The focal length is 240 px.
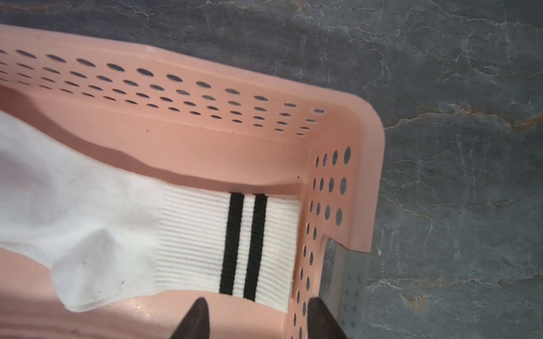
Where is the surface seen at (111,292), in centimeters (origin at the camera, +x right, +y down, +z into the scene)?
(-11.7, 8.4, 16.7)

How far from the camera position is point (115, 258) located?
0.546 feet

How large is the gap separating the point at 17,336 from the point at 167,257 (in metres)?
0.13

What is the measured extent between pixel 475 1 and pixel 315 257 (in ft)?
0.77

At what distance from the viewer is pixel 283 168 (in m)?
0.19

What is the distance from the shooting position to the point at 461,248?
20.3 cm

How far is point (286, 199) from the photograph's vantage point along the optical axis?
7.16 inches

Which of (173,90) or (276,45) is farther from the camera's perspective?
(276,45)

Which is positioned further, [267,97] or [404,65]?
[404,65]

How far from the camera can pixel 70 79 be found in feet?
0.46

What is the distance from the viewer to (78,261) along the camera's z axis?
162 mm

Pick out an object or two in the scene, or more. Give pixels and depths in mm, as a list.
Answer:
- grey table (489, 191): 207 mm
- white sock (57, 205): 159 mm
- pink basket (367, 175): 111 mm

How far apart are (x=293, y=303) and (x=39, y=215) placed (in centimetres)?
18.6

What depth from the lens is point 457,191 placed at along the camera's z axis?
0.20m

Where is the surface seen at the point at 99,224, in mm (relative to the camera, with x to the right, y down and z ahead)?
(-123, 36, 165)

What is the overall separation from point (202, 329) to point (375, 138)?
10.0 cm

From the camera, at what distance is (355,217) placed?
0.11 metres
